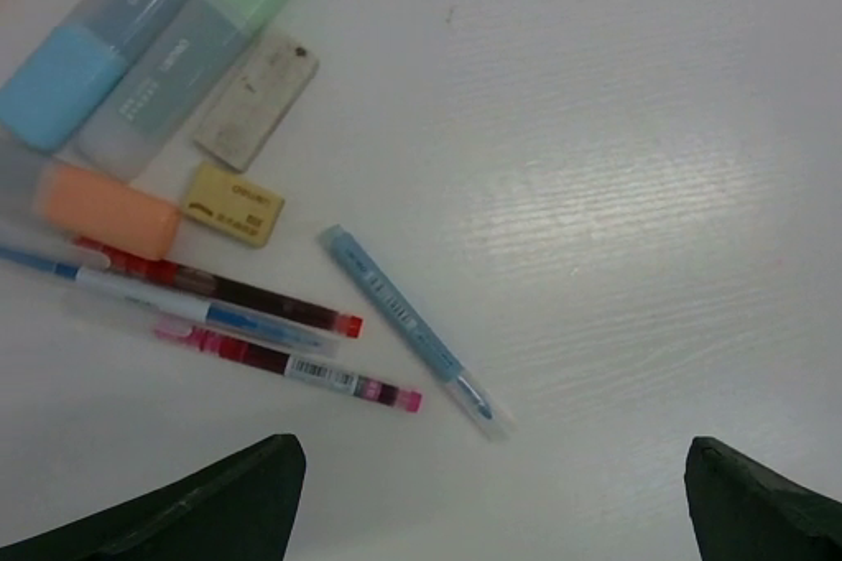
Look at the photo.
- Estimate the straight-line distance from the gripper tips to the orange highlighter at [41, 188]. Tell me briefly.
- Around 204 millimeters to the orange highlighter at [41, 188].
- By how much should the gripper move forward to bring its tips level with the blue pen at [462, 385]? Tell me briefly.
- 97 millimeters.
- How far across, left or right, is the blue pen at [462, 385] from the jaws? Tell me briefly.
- Roughly 18 millimeters left for the blue pen at [462, 385].
